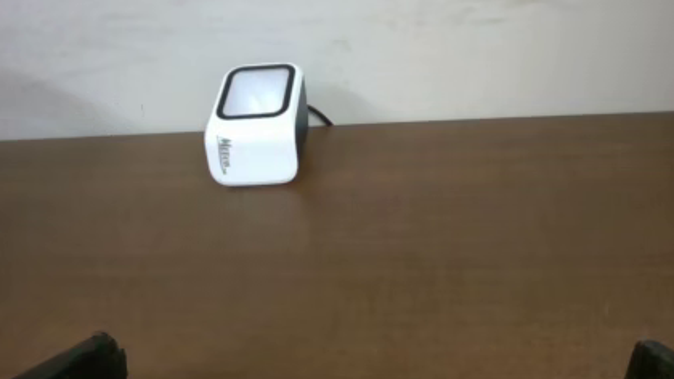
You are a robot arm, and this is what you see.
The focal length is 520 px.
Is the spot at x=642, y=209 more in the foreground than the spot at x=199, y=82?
Yep
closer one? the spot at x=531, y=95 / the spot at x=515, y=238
spot at x=515, y=238
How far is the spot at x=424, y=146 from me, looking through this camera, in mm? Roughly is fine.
558
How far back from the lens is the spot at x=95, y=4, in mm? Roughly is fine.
601
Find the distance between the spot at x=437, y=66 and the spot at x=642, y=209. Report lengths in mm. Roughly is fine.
266
